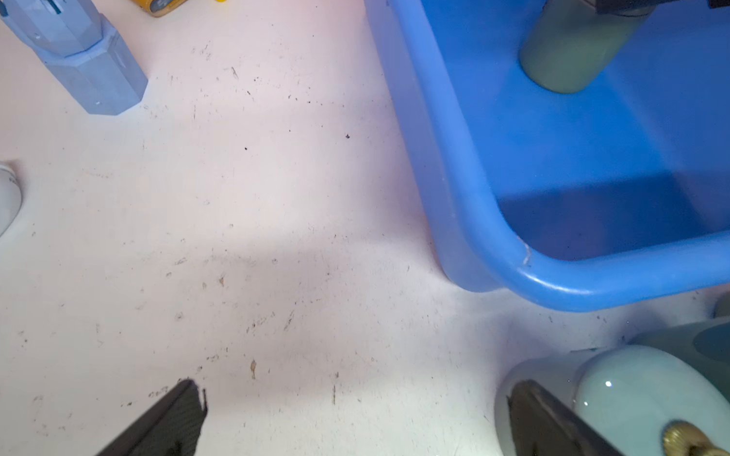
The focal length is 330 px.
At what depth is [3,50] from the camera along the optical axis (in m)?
0.30

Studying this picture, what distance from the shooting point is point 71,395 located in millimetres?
205

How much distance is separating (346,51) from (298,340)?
27.5 cm

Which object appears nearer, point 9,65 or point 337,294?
point 337,294

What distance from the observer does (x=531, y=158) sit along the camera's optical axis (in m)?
0.30

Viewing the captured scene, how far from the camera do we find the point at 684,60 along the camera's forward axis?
0.981ft

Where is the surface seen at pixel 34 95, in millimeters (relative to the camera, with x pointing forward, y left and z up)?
(286, 305, 114)

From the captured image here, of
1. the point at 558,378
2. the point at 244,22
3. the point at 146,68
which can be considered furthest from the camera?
the point at 244,22

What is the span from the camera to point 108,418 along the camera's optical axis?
0.20 metres

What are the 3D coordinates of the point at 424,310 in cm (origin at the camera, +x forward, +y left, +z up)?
(24.5, -4.4, -5.7)

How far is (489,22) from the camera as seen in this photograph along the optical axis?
1.222 ft

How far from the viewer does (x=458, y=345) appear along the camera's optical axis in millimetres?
238

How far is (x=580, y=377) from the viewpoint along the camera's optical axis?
0.528ft

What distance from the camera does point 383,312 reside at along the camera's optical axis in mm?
242

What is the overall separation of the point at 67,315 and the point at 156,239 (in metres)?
0.07

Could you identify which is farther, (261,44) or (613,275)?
(261,44)

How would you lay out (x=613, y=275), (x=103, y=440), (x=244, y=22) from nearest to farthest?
(x=613, y=275), (x=103, y=440), (x=244, y=22)

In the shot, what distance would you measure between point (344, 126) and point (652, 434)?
0.27m

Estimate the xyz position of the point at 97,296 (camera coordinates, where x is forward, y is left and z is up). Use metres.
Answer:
(0.228, 0.191, -0.045)

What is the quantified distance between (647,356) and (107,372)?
30.7 cm

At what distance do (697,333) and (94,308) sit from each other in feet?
1.27

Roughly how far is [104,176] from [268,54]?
18.7 cm

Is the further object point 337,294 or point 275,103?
point 275,103
